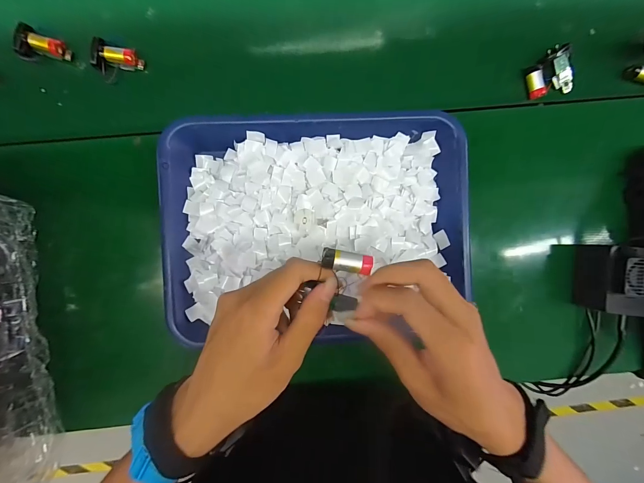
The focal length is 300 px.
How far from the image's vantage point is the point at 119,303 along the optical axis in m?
0.472

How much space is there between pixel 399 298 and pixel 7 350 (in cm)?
39.3

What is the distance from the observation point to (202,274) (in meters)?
0.341

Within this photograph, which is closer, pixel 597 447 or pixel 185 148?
pixel 185 148

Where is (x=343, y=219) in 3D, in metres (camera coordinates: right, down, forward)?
(0.025, -0.025, 0.342)

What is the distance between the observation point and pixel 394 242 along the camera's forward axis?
0.347 m

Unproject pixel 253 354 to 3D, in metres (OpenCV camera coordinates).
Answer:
(-0.044, 0.073, 0.193)

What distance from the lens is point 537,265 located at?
1.366 ft

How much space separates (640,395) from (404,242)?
155.8cm

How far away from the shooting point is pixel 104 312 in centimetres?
44.8

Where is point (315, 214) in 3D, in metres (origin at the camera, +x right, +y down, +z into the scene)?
(-0.008, -0.031, 0.345)

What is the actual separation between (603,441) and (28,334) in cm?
194.6

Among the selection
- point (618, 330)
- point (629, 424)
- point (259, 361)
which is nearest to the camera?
point (259, 361)

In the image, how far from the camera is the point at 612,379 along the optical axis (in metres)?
1.204

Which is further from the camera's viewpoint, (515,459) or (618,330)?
(618,330)

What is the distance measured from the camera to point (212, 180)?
1.134 ft

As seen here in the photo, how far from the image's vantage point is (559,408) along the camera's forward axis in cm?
118.3

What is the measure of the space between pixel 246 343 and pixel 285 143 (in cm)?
23.4

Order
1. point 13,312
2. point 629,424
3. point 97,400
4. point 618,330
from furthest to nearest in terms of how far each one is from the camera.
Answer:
point 629,424
point 97,400
point 618,330
point 13,312

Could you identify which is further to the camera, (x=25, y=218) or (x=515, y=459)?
(x=25, y=218)

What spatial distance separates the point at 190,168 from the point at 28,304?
23.5cm

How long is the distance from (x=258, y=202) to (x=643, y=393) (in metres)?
1.712

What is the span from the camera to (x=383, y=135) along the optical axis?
13.57 inches
